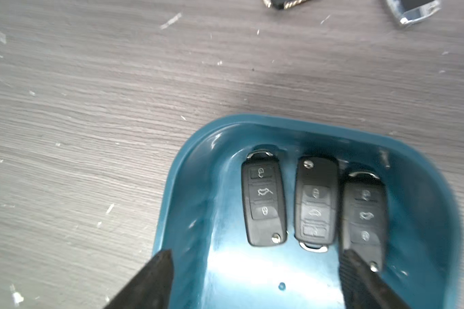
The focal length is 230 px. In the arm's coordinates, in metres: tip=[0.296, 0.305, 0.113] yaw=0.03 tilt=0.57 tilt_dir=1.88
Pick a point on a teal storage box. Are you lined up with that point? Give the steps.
Teal storage box: at (192, 207)
Spot straight below the gripper: (281, 211)
Offset right in the picture: about -0.064 m
Offset up in the picture: about 0.003 m
Picture right, in the arm's axes = (cos(yaw), sin(yaw)) = (cos(0.03), sin(0.03)) = (1.000, 0.030)
Picture up, in the arm's axes = (-sin(yaw), cos(yaw)) = (-0.030, 1.000)
Move = offset right * picture right + offset up * picture up = -0.064 * (1.000, 0.030) + 0.003 * (-0.030, 1.000) = (-0.064, 0.001) m
Goal = tip + move = (0.296, 0.305) + (-0.064, 0.001) = (0.232, 0.306) m
Length of the move = sqrt((-0.064)^2 + 0.001^2) = 0.064 m
Lined up (within 0.02 m)? 0.064 >= 0.02, so no
